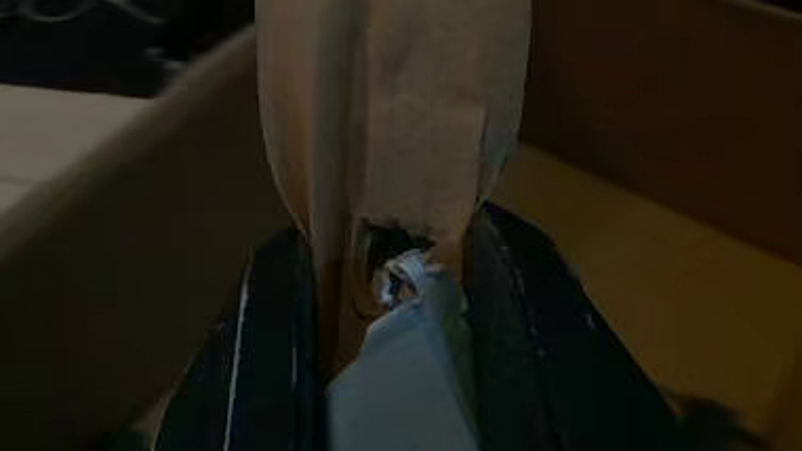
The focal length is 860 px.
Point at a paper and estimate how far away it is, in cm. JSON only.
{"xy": [390, 95], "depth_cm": 10.5}
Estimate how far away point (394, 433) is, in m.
0.08
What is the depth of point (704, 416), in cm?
41.5
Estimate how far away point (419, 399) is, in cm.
8.3
